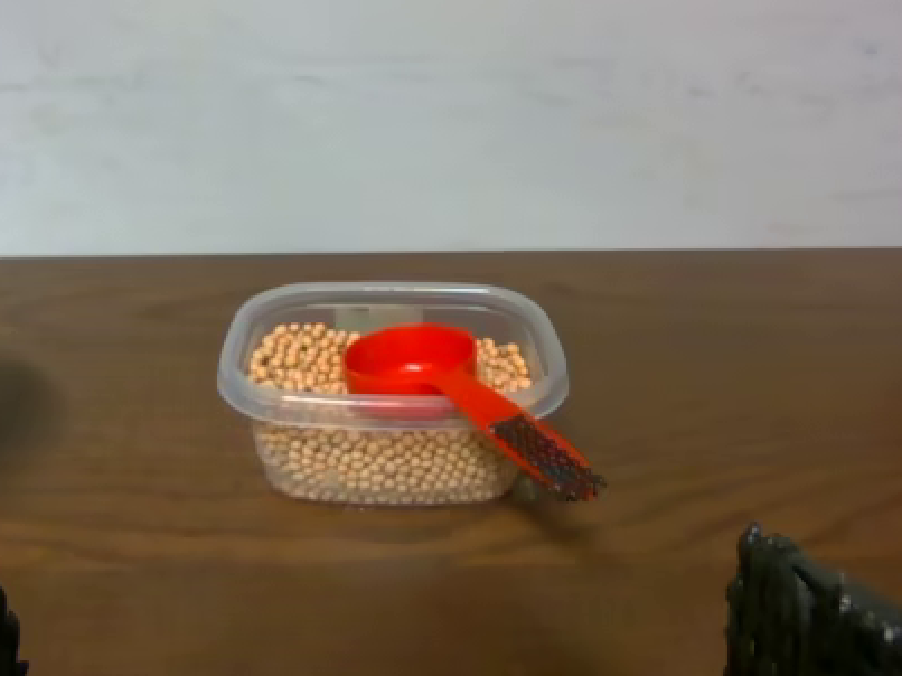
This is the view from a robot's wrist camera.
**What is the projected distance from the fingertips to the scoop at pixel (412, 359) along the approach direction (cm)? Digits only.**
25.4

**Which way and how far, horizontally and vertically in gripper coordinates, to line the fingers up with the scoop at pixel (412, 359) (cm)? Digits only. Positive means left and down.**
(-2.7, 7.5)

